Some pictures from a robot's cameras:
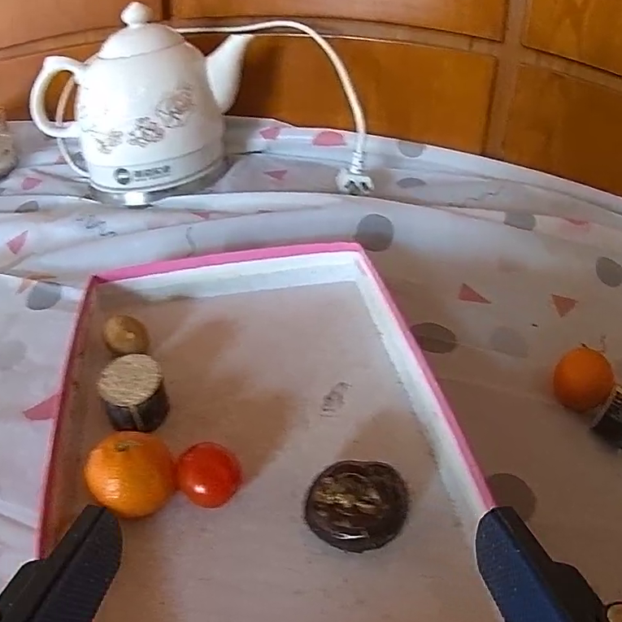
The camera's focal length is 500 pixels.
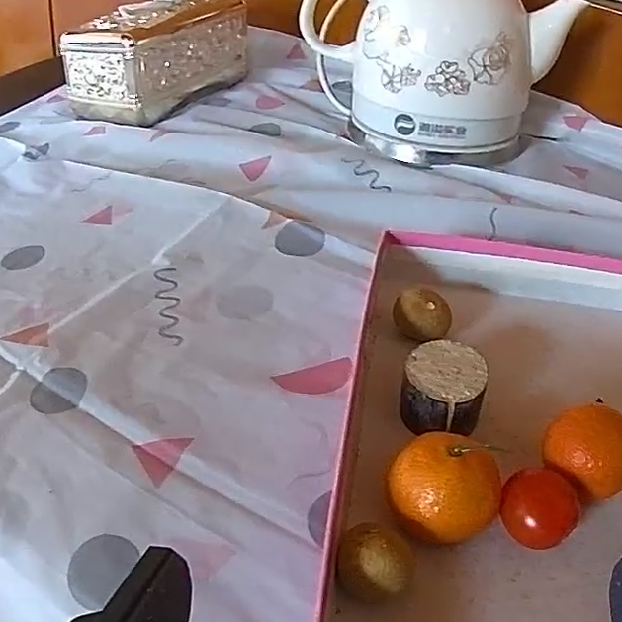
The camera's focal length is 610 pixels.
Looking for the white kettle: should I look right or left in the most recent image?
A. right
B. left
A
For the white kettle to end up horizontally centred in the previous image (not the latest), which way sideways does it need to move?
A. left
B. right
B
